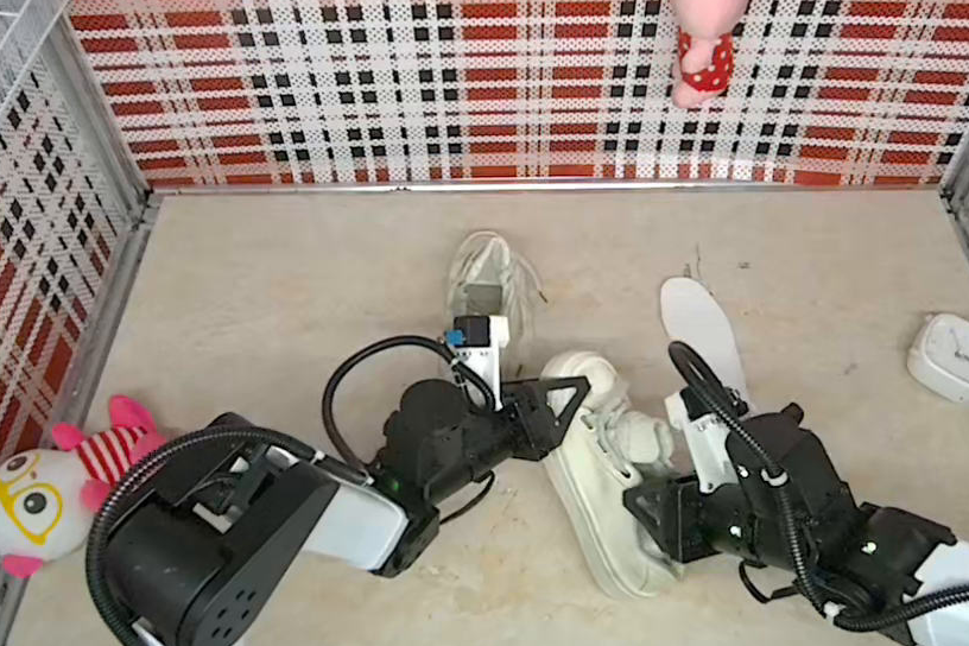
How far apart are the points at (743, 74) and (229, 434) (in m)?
0.857
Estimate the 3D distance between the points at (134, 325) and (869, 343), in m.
0.917
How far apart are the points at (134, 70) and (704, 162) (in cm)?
78.6
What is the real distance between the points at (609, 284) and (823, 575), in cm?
57.6
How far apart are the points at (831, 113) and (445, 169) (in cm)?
54.9
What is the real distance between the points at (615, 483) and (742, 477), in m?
0.214
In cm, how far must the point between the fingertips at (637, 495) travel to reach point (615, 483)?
2.5
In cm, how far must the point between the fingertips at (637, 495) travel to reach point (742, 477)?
19.7
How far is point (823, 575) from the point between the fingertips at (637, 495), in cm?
23.6
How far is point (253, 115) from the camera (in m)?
1.194
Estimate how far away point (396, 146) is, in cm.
125.4
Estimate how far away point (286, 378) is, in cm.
104.9
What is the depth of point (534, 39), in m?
1.108
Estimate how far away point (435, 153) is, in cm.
126.8
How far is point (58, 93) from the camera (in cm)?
109.1
